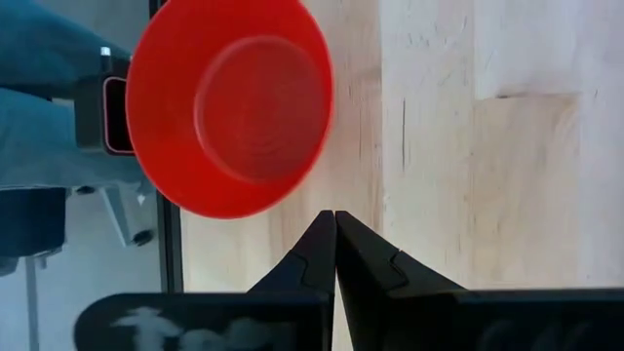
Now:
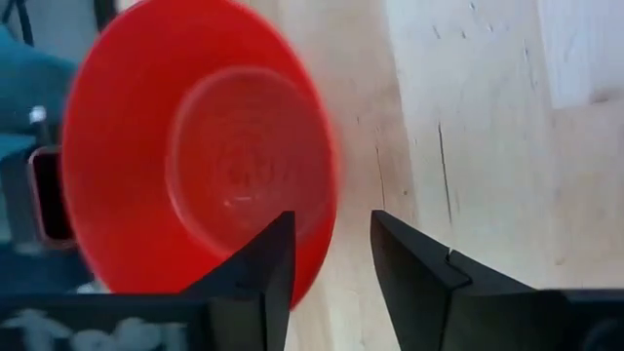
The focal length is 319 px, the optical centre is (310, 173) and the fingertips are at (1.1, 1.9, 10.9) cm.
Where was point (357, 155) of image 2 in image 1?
[345, 114]
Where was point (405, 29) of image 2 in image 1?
[390, 32]
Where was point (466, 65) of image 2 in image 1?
[426, 63]
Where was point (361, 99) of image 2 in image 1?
[354, 74]
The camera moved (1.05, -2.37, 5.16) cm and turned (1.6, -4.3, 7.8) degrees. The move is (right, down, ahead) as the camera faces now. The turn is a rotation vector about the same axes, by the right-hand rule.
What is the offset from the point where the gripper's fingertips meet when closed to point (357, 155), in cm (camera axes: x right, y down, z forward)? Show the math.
Same point in image 1: (345, 114)
Lens distortion: small
Corrected for the turn = (345, 114) rotated by (-1.6, 4.3, -7.8) degrees = (361, 117)
Disparity in y = 117 - 155 = -38 px
Pixels from centre = 117 - 173 = -56 px
Depth = (focal length * move down - pixels from centre * move ahead) / disparity = (319 * (-2.37) - (-56) * 5.16) / (-38) = (-756.03 - (-288.96)) / (-38) = -467.07 / (-38) = 12.3 cm
Right of the camera = (x - centre x) * depth / focal length = (357 - 310) * 12.3 / 319 = 1.8 cm
Down from the camera = (y - centre y) * depth / focal length = (155 - 173) * 12.3 / 319 = -0.7 cm
From the fingertips = (right, down, depth) - fingertips = (1.8, -0.7, 12.3) - (1.1, 1.9, 10.9) = (0.7, -2.6, 1.4) cm
Would the fingertips close on that exact spot? no
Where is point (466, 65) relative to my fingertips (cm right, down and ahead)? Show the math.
Same point in image 1: (426, 63)
Lens distortion: small
Corrected for the turn = (426, 63) rotated by (-1.6, 4.3, -7.8) degrees = (437, 53)
Disparity in x = 437 - 466 = -29 px
Pixels from centre = 437 - 310 = 127 px
Depth = (focal length * move right - pixels from centre * move ahead) / disparity = (319 * 1.05 - 127 * 5.16) / (-29) = (334.95 - 655.32) / (-29) = -320.37 / (-29) = 11.0 cm
Right of the camera = (x - centre x) * depth / focal length = (466 - 310) * 11.0 / 319 = 5.4 cm
Down from the camera = (y - centre y) * depth / focal length = (65 - 173) * 11.0 / 319 = -3.7 cm
From the fingertips = (right, down, depth) - fingertips = (5.4, -3.7, 11.0) - (1.1, 1.9, 10.9) = (4.3, -5.6, 0.1) cm
Would the fingertips close on that exact spot? no
